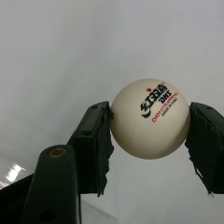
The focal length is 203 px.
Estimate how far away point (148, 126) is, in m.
0.09
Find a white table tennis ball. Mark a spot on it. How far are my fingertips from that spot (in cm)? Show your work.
Where the fingertips would meet: at (148, 125), depth ≈ 11.4 cm
White table tennis ball: at (149, 119), depth ≈ 9.1 cm
Ahead = object depth − fingertip depth = 9.1 − 11.4 = -2.3 cm
Right of the fingertips ≈ -0.1 cm
Down from the fingertips ≈ -0.4 cm
Straight-line distance = √(ahead² + right² + down²) = √((-2.3)² + (-0.1)² + (-0.4)²) = 2.3 cm
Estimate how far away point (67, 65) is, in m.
0.26
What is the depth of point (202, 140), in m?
0.09
